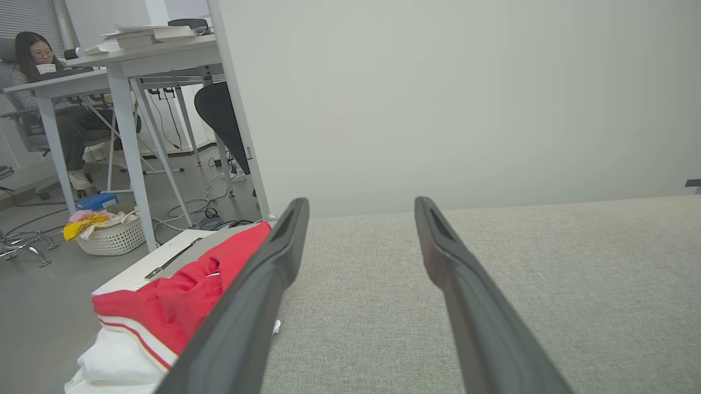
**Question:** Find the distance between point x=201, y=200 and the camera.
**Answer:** I'd estimate 1685 mm.

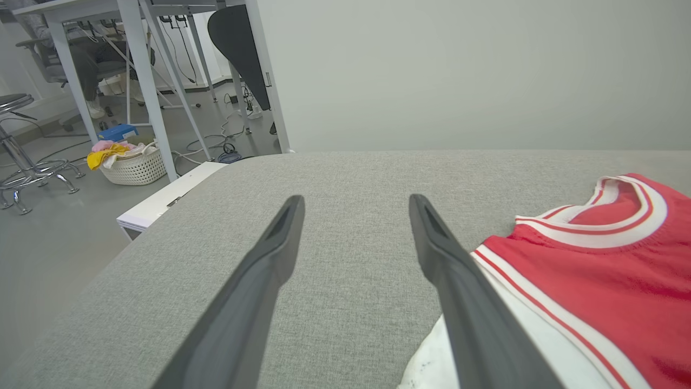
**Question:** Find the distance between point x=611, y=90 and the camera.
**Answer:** I'd estimate 524 mm.

